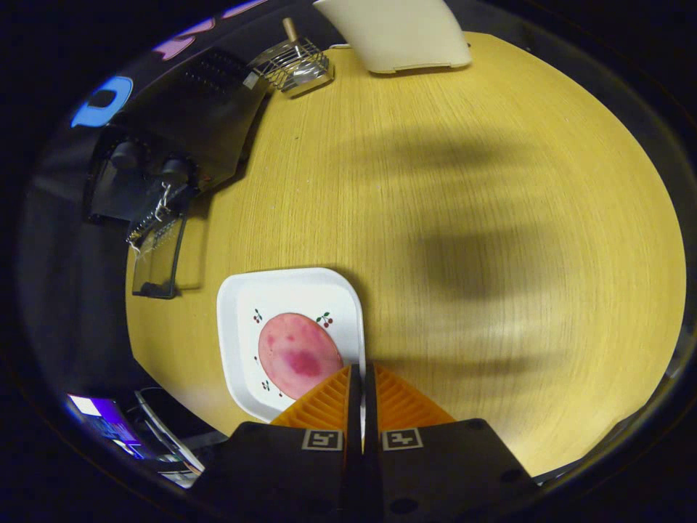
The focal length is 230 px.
Does the spot at pixel (x=230, y=192) appear closer to the camera than the pink round slice at (x=298, y=354) in this picture? (Y/N) -> N
How much further from the lens than the spot at pixel (x=464, y=330) is the white square plate at (x=287, y=290), in mm? -> The white square plate at (x=287, y=290) is farther from the camera than the spot at pixel (x=464, y=330) by 60 mm.
Quick one: depth of the wooden table at (x=476, y=218), in mm? -> From the lens, the wooden table at (x=476, y=218) is about 133 mm away.
Is the spot at pixel (x=207, y=385) located more distant from the camera compared to the spot at pixel (x=340, y=150)? (Y/N) -> Y
How distant is the white square plate at (x=287, y=290) from the wooden table at (x=476, y=218), in mm? -> The white square plate at (x=287, y=290) lies at a distance from the wooden table at (x=476, y=218) of about 154 mm.
How far does the spot at pixel (x=249, y=408) lie from the point of view of this shot, in mm? -> From the lens, the spot at pixel (x=249, y=408) is about 175 mm away.
